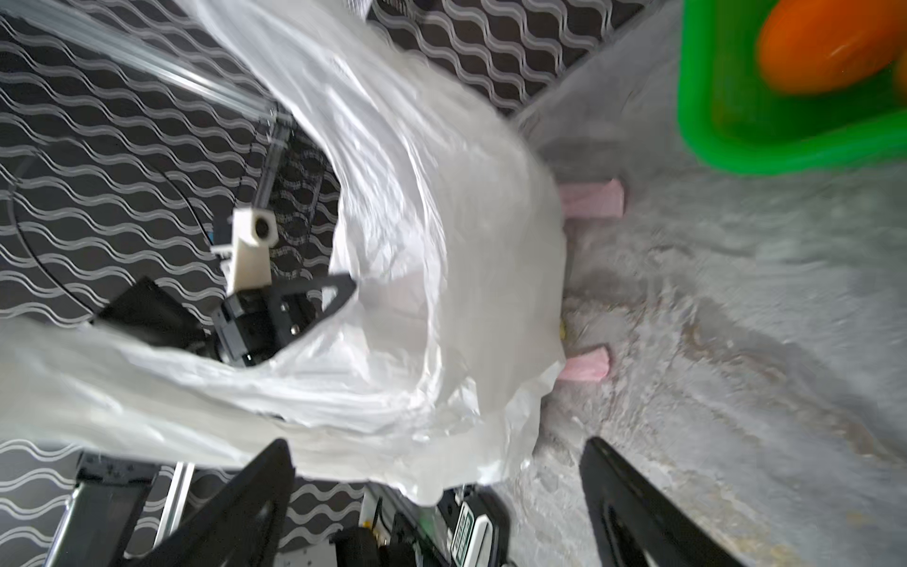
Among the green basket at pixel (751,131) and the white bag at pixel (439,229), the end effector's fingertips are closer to the white bag.
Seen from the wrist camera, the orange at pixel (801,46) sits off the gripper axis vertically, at 12.2 cm up.
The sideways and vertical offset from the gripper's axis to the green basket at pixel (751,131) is 22.6 cm to the right and 7.4 cm up.
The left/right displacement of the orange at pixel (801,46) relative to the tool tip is 24.2 cm to the right.
